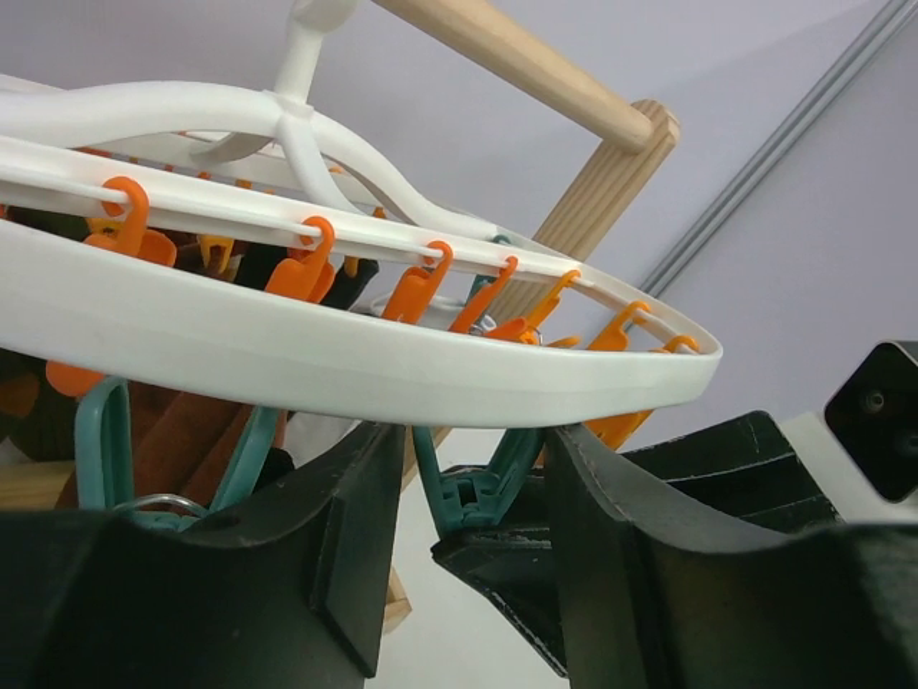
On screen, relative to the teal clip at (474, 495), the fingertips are higher.
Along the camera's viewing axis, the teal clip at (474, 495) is 162 mm out.
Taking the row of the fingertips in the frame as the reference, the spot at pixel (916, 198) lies above it.
